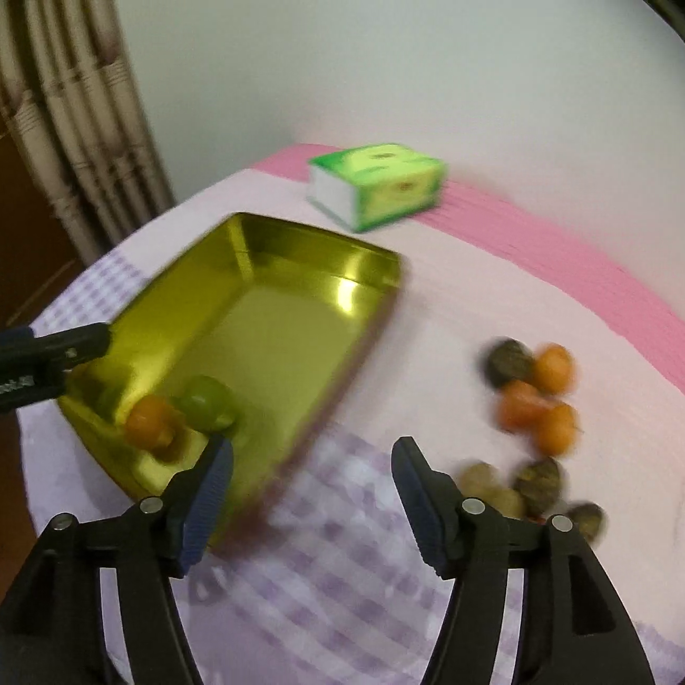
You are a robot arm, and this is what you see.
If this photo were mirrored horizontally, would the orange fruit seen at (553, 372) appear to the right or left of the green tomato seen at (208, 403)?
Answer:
left
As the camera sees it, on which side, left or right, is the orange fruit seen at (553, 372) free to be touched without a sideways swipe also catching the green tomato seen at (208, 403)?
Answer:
right
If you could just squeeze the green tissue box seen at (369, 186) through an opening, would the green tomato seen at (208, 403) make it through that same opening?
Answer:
yes
